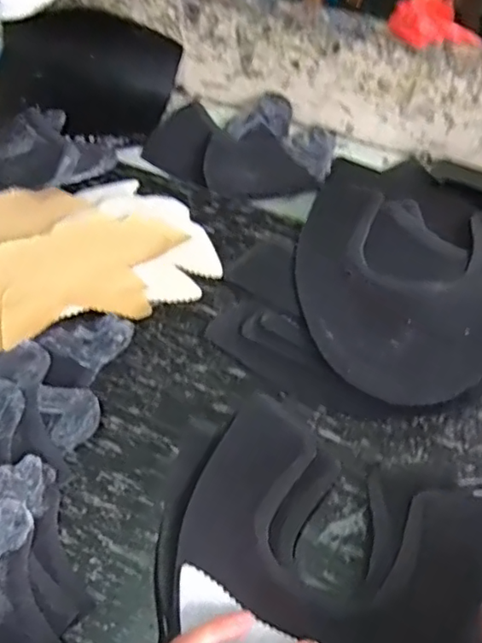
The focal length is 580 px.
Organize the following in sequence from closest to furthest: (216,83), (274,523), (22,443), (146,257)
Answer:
(274,523) < (22,443) < (146,257) < (216,83)

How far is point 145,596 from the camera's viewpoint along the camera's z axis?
0.325 meters

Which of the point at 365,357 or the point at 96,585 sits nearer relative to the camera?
the point at 96,585

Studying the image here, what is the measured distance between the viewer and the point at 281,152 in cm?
51.4

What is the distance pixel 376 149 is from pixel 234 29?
0.150 m

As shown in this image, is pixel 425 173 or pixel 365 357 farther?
pixel 425 173

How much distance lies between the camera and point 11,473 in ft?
1.155

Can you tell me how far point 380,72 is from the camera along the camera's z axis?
1.553 ft

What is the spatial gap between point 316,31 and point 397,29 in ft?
0.202

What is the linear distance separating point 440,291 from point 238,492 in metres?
0.188

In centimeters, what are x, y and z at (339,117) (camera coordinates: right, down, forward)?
(8.4, -17.0, 51.9)

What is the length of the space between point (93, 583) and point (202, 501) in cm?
8.3

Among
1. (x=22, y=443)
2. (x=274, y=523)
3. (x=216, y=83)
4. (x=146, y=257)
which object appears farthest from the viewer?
(x=216, y=83)

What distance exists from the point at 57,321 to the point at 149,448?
0.381 feet

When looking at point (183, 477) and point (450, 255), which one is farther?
point (450, 255)

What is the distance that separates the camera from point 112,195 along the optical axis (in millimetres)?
473

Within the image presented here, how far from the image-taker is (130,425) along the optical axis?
381 mm

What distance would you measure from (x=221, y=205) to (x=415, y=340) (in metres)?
0.187

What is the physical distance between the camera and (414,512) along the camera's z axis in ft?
1.063

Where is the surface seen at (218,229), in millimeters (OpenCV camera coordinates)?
(-16, -67, 454)

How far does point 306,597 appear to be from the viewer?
30.9 centimetres

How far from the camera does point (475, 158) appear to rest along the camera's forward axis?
490mm

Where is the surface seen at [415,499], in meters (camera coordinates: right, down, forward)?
(0.102, 0.104, 0.329)
